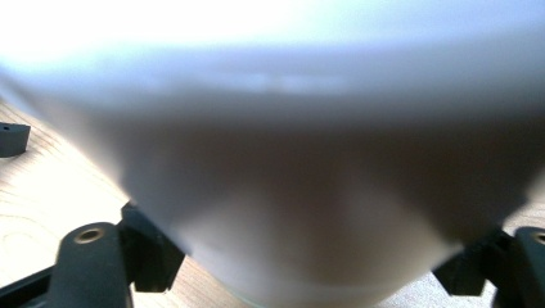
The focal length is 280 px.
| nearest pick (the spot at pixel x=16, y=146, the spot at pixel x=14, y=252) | The spot at pixel x=14, y=252 |
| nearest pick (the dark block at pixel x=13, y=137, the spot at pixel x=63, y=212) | The spot at pixel x=63, y=212 |
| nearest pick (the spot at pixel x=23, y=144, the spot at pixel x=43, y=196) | The spot at pixel x=43, y=196 |
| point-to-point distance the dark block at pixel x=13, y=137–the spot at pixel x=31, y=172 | 3 cm |
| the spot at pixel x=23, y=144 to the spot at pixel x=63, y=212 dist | 6 cm |
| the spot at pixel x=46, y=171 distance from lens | 14 cm |
